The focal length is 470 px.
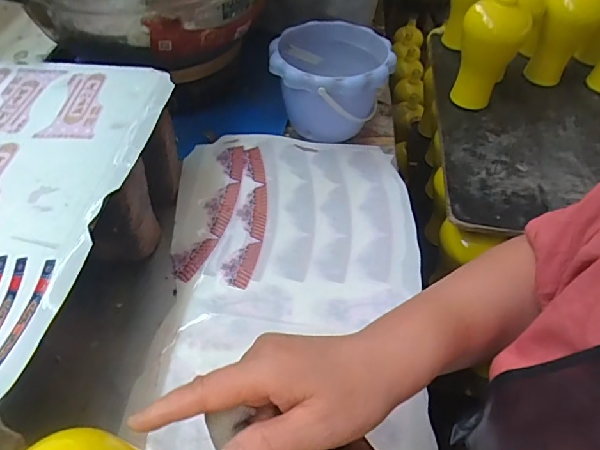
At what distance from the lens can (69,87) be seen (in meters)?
0.479

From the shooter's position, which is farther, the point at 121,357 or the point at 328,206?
the point at 328,206

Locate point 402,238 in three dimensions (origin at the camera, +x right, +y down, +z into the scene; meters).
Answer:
(0.117, 0.015, 0.532)

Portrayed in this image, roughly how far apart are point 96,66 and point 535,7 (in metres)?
0.733

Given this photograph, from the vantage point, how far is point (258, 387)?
251mm

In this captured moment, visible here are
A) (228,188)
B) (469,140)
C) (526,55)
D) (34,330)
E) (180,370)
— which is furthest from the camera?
(526,55)

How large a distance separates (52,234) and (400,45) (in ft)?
6.362

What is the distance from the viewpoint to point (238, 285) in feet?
1.575

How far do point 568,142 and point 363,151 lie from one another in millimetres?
423

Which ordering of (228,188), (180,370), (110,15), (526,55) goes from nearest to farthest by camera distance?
(180,370) < (110,15) < (228,188) < (526,55)

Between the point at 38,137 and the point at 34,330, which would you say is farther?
the point at 38,137

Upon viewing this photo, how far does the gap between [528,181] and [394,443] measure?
1.671ft

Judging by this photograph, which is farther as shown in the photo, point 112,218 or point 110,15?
point 110,15

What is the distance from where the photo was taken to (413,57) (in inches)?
74.71

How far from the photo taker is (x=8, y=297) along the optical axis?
12.45 inches

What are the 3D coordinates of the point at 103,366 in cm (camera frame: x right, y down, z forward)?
(-17.6, 12.7, 41.9)

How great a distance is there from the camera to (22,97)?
0.470 m

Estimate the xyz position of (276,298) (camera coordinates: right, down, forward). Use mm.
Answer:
(-23, 74, 468)

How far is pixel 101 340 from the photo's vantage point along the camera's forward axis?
0.437 m

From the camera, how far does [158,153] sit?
19.15 inches

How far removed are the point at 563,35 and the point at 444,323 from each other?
83.3 centimetres

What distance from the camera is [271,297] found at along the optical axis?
46.9 centimetres

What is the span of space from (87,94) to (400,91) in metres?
1.420
